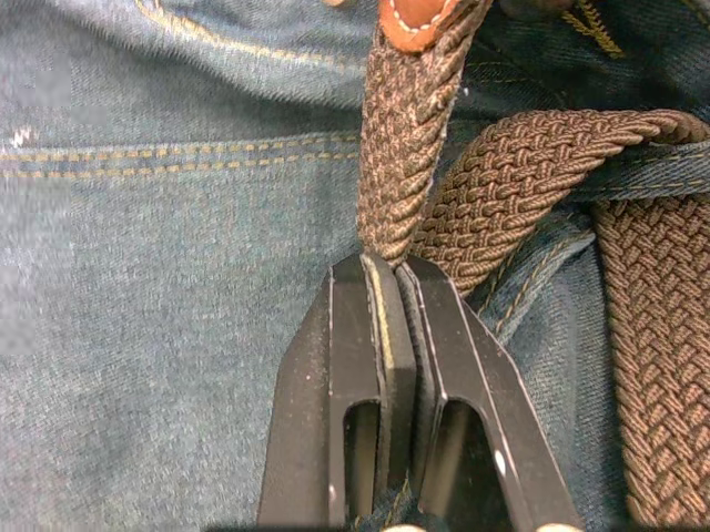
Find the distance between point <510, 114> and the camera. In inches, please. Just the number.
4.6
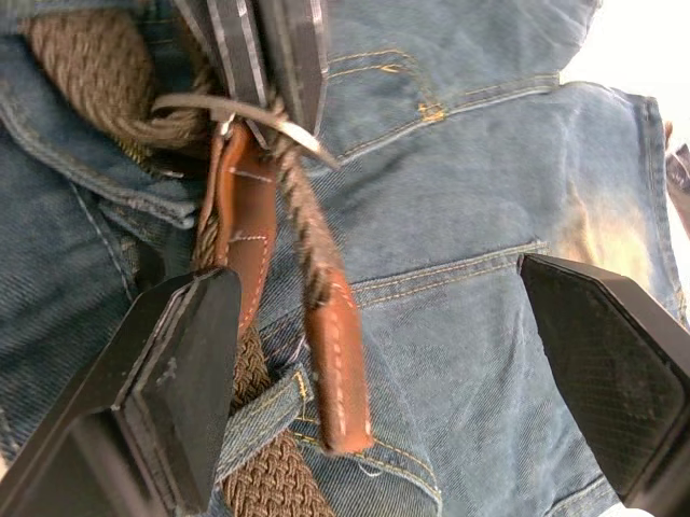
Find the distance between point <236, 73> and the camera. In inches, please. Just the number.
3.7
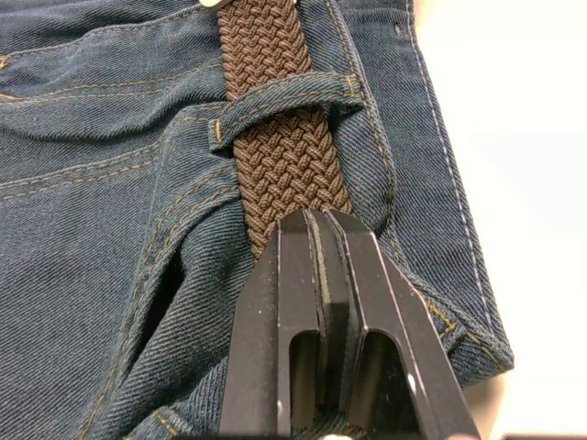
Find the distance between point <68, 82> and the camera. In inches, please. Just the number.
5.9
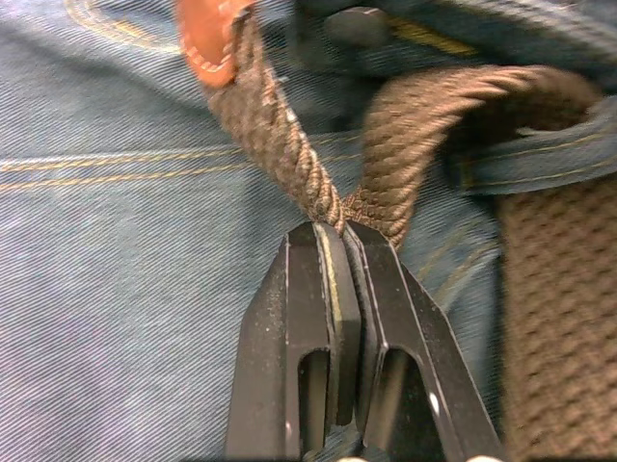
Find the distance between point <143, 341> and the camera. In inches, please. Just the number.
4.4
